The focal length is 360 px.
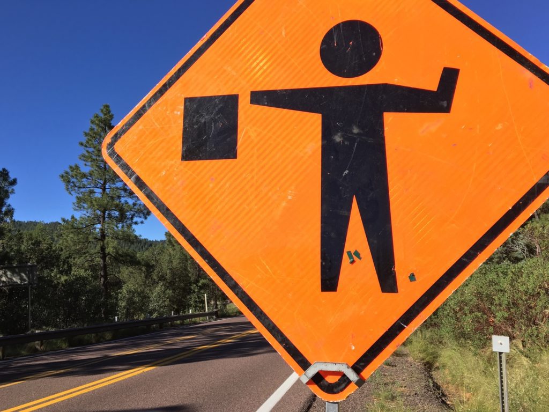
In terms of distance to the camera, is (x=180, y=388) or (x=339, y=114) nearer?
(x=339, y=114)

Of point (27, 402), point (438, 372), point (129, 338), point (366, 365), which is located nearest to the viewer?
point (366, 365)

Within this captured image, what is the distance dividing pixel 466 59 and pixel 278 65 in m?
0.69

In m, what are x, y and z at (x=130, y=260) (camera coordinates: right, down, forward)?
(-11.06, 4.17, 27.92)

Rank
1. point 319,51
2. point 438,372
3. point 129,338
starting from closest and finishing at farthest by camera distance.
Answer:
point 319,51 < point 438,372 < point 129,338

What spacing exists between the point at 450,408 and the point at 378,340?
12.9 feet

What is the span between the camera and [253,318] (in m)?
1.31

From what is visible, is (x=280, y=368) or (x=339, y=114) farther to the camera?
(x=280, y=368)

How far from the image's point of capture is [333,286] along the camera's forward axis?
48.9 inches

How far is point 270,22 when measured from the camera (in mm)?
1520

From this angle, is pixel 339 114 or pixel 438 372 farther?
pixel 438 372

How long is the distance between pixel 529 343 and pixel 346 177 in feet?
18.2

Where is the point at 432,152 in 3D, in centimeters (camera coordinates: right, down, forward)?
(55, -19, 127)

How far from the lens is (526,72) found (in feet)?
4.12

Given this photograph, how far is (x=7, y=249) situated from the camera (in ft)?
85.3

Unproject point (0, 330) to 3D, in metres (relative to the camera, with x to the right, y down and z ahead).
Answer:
(-14.38, 6.52, 19.16)

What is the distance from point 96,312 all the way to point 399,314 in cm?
2490

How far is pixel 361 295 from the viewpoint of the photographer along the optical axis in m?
1.23

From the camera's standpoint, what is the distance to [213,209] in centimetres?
142

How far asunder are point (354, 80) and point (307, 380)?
1080 millimetres

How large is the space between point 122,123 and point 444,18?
1350mm

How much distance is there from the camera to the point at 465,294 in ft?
21.4

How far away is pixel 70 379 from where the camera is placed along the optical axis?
21.5 ft
